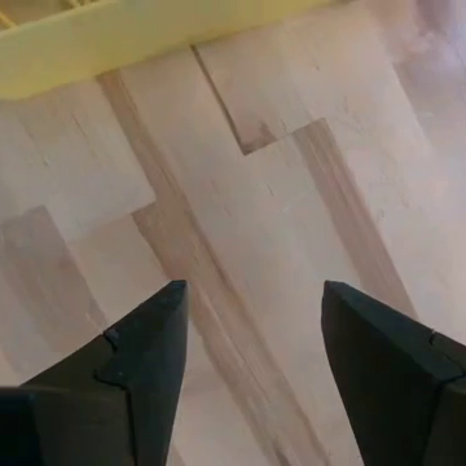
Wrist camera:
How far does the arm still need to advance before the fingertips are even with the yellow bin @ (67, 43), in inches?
2.2in
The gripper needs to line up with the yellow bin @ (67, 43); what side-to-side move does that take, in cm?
Left 6.2cm
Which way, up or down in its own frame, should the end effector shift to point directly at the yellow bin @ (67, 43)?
Up
